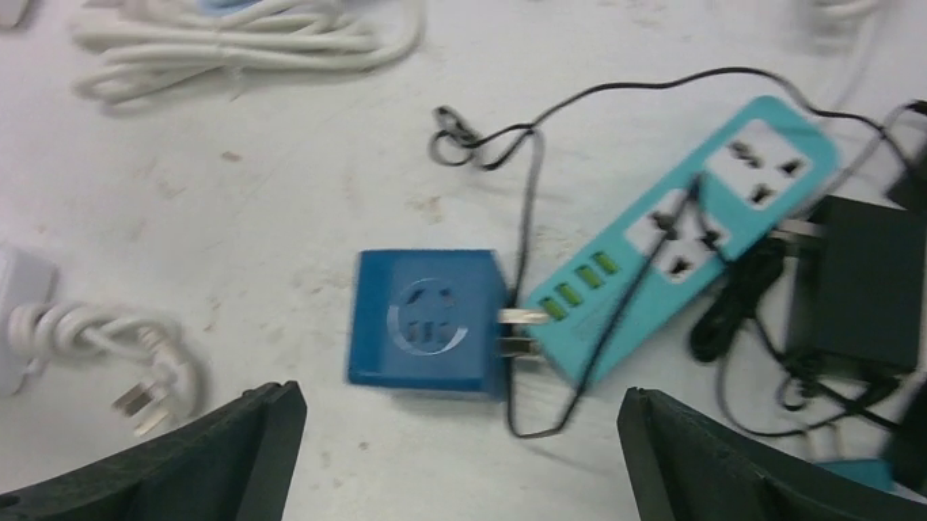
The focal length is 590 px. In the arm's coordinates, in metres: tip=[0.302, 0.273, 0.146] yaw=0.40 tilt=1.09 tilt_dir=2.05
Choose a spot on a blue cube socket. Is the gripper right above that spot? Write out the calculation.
Blue cube socket: at (430, 292)
Spot straight below the gripper: (511, 423)
Error right in the image ≈ -0.027 m
Error up in the image ≈ 0.051 m
Image right, in the arm's axes = (cos(yaw), sin(yaw)) = (cos(0.40), sin(0.40)) = (0.921, 0.389)
Image up, in the arm's axes = (-sin(yaw), cos(yaw)) = (-0.389, 0.921)
Move = error right · image right + error up · image up = -0.027 · (0.921, 0.389) + 0.051 · (-0.389, 0.921) = (-0.045, 0.036) m
Target = tip + move = (0.302, 0.273) + (-0.045, 0.036) = (0.257, 0.309) m
Length of the move = √((-0.045)² + 0.036²) = 0.058 m
Lined up (within 0.02 m)? 0.058 ≥ 0.02, so no
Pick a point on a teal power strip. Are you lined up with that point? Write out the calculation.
Teal power strip: at (766, 159)
Spot straight below the gripper: (511, 423)
Error right in the image ≈ 0.119 m
Error up in the image ≈ 0.115 m
Image right, in the arm's axes = (cos(yaw), sin(yaw)) = (cos(0.40), sin(0.40)) = (0.921, 0.389)
Image up, in the arm's axes = (-sin(yaw), cos(yaw)) = (-0.389, 0.921)
Move = error right · image right + error up · image up = 0.119 · (0.921, 0.389) + 0.115 · (-0.389, 0.921) = (0.065, 0.152) m
Target = tip + move = (0.302, 0.273) + (0.065, 0.152) = (0.367, 0.425) m
Length of the move = √(0.065² + 0.152²) = 0.165 m
Lined up (within 0.02 m)? 0.165 ≥ 0.02, so no
